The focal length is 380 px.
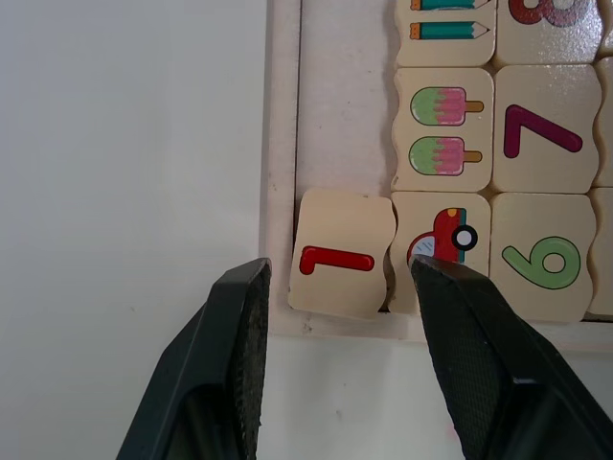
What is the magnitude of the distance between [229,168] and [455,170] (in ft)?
0.221

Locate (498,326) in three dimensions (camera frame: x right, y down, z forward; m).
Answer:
(0.033, 0.017, 0.065)

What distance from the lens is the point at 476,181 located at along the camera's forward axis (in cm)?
10.7

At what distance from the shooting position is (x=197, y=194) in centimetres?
11.9

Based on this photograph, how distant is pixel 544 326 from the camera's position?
10.8cm

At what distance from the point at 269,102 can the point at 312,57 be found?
1.9 cm

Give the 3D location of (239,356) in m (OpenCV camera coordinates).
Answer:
(-0.011, 0.021, 0.063)

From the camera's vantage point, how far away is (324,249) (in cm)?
11.1

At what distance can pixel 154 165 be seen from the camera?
120 mm

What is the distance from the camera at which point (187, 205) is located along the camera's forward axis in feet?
0.392

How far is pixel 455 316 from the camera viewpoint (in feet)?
0.243

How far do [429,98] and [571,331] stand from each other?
0.258ft

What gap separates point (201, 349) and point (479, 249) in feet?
0.268

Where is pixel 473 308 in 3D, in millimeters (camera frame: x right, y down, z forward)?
(30, 15, 68)

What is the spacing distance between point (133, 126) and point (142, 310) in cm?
5.9

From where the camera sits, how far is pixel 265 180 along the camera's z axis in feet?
0.381

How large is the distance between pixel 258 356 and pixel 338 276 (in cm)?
3.9

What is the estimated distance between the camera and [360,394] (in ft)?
0.381
